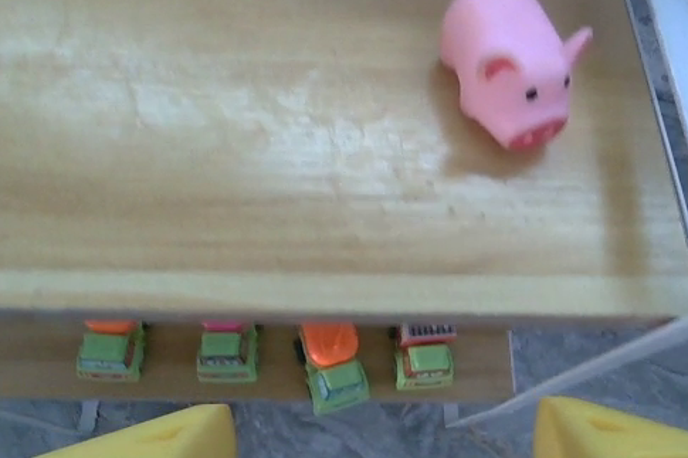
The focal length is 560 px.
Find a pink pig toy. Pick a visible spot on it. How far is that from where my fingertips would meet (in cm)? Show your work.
Where the fingertips would meet: at (385, 427), depth ≈ 9.3 cm
Pink pig toy: at (505, 50), depth ≈ 13.8 cm
Forward = object depth - fingertip depth = 13.8 - 9.3 = 4.5 cm
Right of the fingertips ≈ 3.1 cm
Down from the fingertips ≈ -7.7 cm
Straight-line distance = sqrt(forward^2 + right^2 + down^2) = sqrt(4.5^2 + 3.1^2 + (-7.7)^2) = 9.4 cm
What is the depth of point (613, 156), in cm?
15.9
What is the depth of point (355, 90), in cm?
16.1
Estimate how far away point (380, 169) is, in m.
0.151
